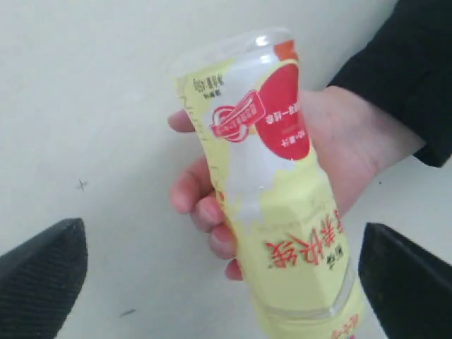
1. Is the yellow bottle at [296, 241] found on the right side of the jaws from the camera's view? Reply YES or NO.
YES.
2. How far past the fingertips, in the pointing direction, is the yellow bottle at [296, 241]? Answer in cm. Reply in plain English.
The yellow bottle at [296, 241]: 0.9 centimetres.
